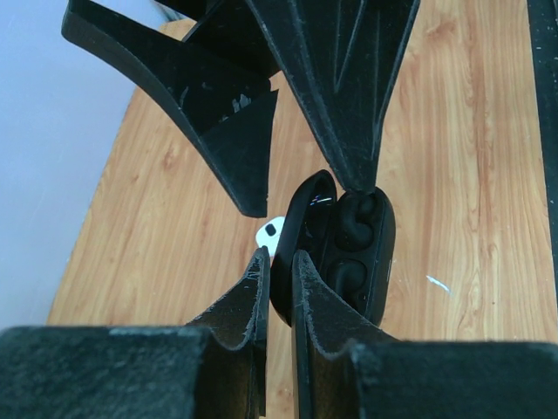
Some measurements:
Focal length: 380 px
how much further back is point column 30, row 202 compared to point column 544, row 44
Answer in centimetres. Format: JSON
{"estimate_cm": 10.4}
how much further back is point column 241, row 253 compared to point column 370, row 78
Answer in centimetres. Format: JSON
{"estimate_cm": 39.3}
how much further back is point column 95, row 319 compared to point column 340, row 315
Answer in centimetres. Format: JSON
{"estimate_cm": 49.5}
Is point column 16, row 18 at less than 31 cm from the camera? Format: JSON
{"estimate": false}
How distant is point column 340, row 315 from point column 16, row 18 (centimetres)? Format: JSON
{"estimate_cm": 71.1}
